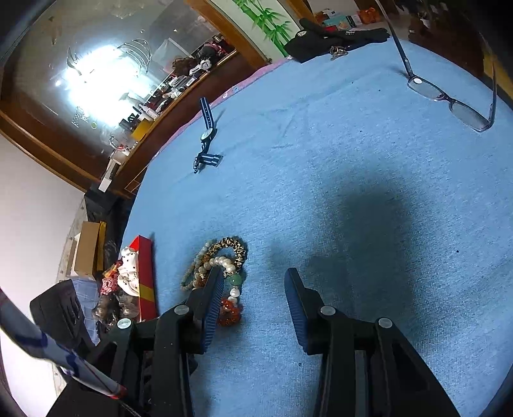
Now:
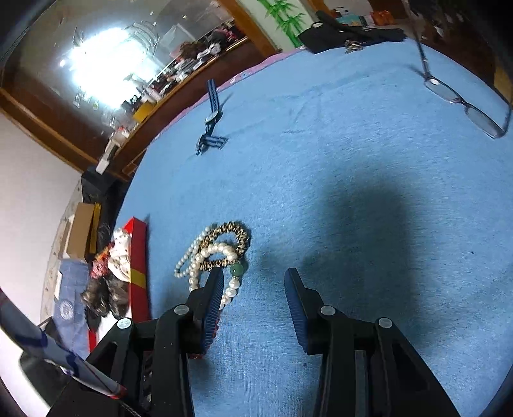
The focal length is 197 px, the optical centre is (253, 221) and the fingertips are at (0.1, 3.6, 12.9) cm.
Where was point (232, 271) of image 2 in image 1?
[231, 281]
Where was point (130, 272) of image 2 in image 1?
[139, 287]
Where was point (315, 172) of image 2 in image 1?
[304, 185]
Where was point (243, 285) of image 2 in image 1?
[242, 295]
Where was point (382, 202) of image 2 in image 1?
[368, 209]
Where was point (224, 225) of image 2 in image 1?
[222, 240]
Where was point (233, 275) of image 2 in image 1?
[233, 285]
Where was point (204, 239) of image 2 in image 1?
[205, 254]
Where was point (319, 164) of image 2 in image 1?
[307, 177]
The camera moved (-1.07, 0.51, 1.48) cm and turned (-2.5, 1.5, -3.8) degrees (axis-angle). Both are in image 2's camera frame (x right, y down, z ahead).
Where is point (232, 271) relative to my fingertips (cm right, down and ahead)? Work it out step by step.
Match in image 1: (231, 281)
Lens distortion: small
With the camera's turn undone = (231, 281) rotated by (2.5, -1.5, 3.8) degrees = (222, 270)
Shift in x = 222 - 232 = -10 px
Pixels from centre = 222 - 253 = -31 px
Depth = (focal length · move right - pixels from centre · move ahead) / shift = (197 · (-1.07) - (-31) · 1.48) / (-10) = (-210.79 - (-45.88)) / (-10) = -164.91 / (-10) = 16.5 cm
Right of the camera = (x - centre x) · depth / focal length = (232 - 253) · 16.5 / 197 = -1.8 cm
Down from the camera = (y - centre y) · depth / focal length = (271 - 221) · 16.5 / 197 = 4.2 cm
From the fingertips = (right, down, depth) - fingertips = (-1.8, 4.2, 16.5) - (0.1, 3.6, 12.9) = (-1.9, 0.6, 3.6) cm
Is that point where the fingertips would close? no
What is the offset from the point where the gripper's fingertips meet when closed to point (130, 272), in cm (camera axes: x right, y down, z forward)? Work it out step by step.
Match in image 1: (139, 287)
Lens distortion: too large to triangulate
Depth ≈ 24.2 cm
Right of the camera ≈ -18.0 cm
Down from the camera ≈ 7.4 cm
From the fingertips = (right, down, depth) - fingertips = (-18.0, 7.4, 24.2) - (0.1, 3.6, 12.9) = (-18.1, 3.8, 11.3) cm
Is that point where the fingertips would close? no
